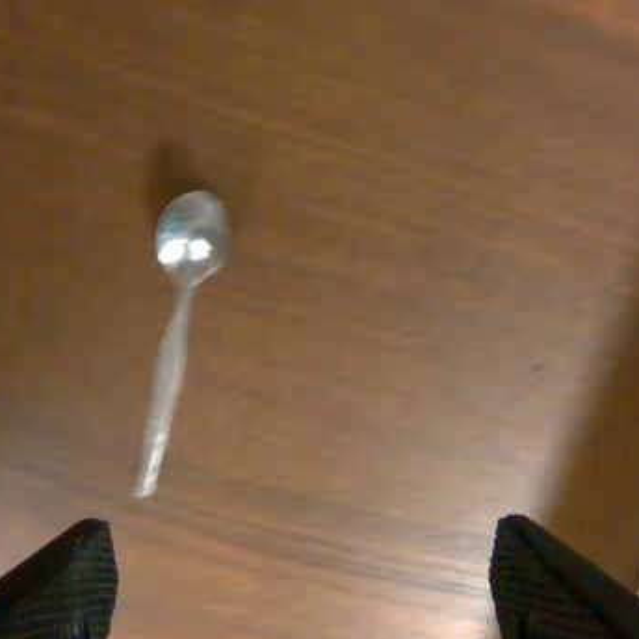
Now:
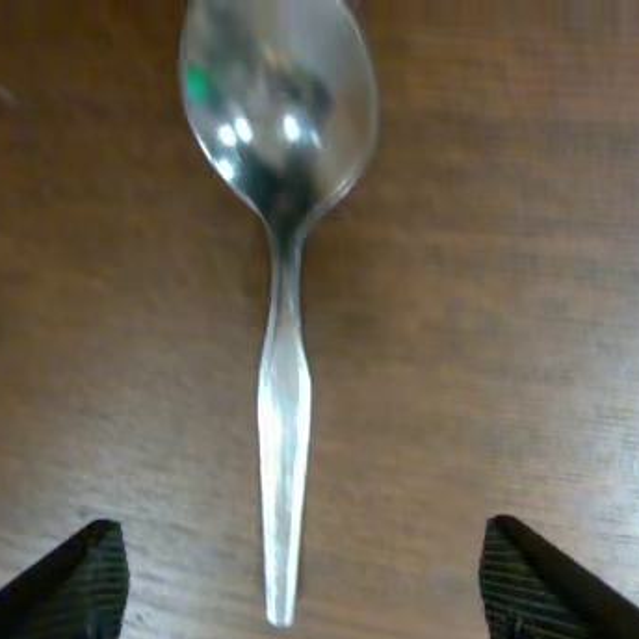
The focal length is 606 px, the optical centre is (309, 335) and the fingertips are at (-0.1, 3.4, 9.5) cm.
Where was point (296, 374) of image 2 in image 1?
[178, 356]
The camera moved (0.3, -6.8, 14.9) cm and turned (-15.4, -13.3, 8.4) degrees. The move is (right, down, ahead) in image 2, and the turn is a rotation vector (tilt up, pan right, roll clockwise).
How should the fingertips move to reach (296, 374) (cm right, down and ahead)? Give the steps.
In image 1: (178, 356)
Lens distortion: small
Corrected for the turn = (178, 356) rotated by (15.4, 13.3, -8.4) degrees = (312, 201)
Shift in y = 201 - 374 = -173 px
Pixels from centre = 201 - 335 = -134 px
Depth = (focal length * move down - pixels from centre * move ahead) / shift = (606 * (-6.8) - (-134) * 14.9) / (-173) = (-4120.8 - (-1996.6)) / (-173) = -2124.2 / (-173) = 12.3 cm
Right of the camera = (x - centre x) * depth / focal length = (296 - 309) * 12.3 / 606 = -0.3 cm
Down from the camera = (y - centre y) * depth / focal length = (374 - 335) * 12.3 / 606 = 0.8 cm
From the fingertips = (right, down, depth) - fingertips = (-0.3, 0.8, 12.3) - (-0.1, 3.4, 9.5) = (-0.2, -2.6, 2.8) cm
Between the fingers? no
